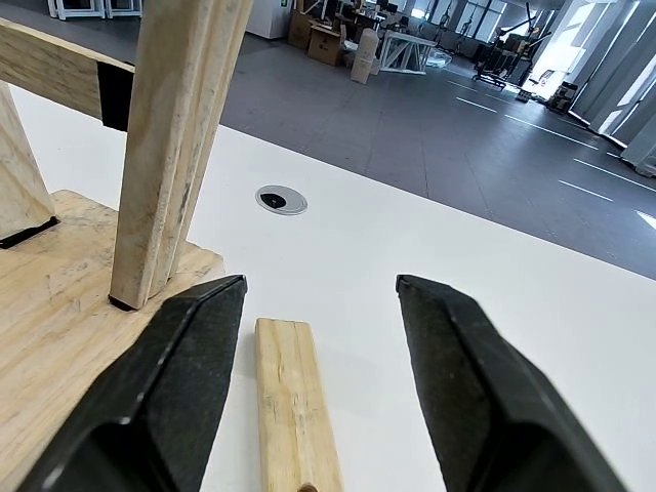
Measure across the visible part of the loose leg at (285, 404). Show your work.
True size ≈ 3.5 cm
Opposite edges: (258, 406), (325, 403)
Size in the image = √((325 − 258)² + (406 − 403)²) = 67 px
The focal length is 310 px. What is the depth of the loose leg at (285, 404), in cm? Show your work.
Distance = focal length × true size ÷ size in the image = 310 × 3.5 ÷ 67 = 16.2 cm
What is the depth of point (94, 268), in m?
0.191
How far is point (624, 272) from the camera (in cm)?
43.5
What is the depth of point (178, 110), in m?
0.110
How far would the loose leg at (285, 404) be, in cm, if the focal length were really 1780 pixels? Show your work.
Distance = focal length × true size ÷ size in the image = 1780 × 3.5 ÷ 67 = 93.0 cm
